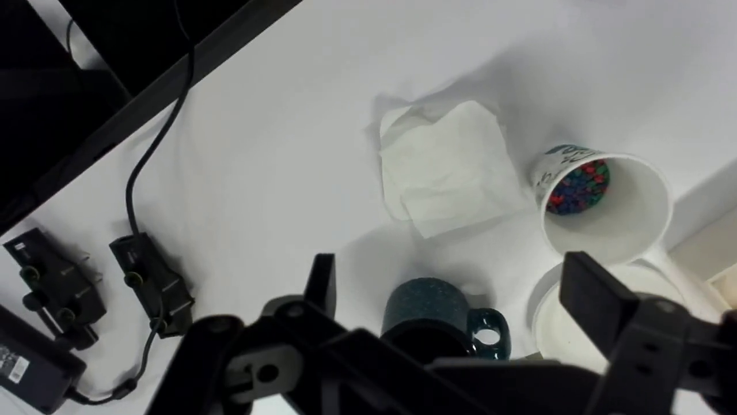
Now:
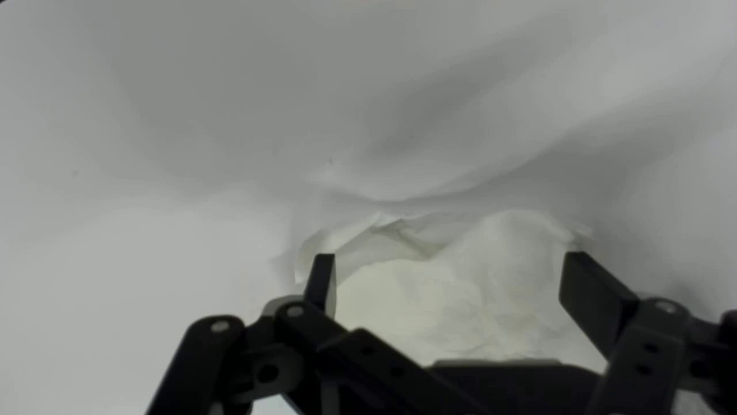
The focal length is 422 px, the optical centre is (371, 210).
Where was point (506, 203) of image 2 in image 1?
[472, 85]
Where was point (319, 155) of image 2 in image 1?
[388, 74]
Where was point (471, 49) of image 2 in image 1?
[448, 20]
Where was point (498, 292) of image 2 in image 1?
[473, 128]
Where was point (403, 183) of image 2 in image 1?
[425, 82]
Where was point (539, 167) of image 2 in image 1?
[484, 67]
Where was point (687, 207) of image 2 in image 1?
[555, 77]
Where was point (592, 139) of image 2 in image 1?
[506, 51]
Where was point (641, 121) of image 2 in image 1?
[527, 40]
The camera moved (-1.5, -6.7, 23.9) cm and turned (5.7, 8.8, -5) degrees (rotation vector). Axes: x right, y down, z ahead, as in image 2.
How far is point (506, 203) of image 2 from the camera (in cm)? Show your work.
In image 1: (472, 85)
Lens distortion: small
Without the rotation = (472, 85) rotated by (-5.7, -8.8, 5) degrees = (412, 138)
Parallax in x = 412 − 506 = -94 px
Pixels from centre = 412 − 371 = 41 px
Depth = (focal length × move right − pixels from centre × move ahead) ÷ parallax = (422 × (-1.5) − 41 × 23.9) ÷ (-94) = (-633 − 979.9) ÷ (-94) = -1612.9 ÷ (-94) = 17.2 cm
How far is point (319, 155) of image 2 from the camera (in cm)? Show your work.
In image 1: (388, 74)
Lens distortion: small
Without the rotation = (388, 74) rotated by (-5.7, -8.8, 5) degrees = (333, 118)
Parallax in y = 118 − 155 = -37 px
Pixels from centre = 118 − 210 = -92 px
Depth = (focal length × move down − pixels from centre × move ahead) ÷ parallax = (422 × (-6.7) − (-92) × 23.9) ÷ (-37) = (-2827.4 − (-2198.8)) ÷ (-37) = -628.6 ÷ (-37) = 17.0 cm
